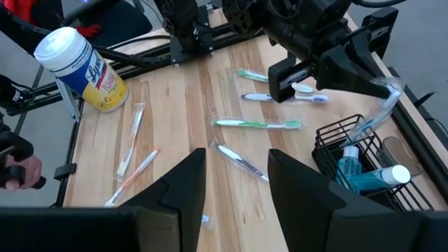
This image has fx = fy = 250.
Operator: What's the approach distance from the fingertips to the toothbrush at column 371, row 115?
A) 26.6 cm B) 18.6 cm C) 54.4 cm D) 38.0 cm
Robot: B
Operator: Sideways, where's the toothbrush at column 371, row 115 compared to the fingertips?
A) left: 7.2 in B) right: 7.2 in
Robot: B
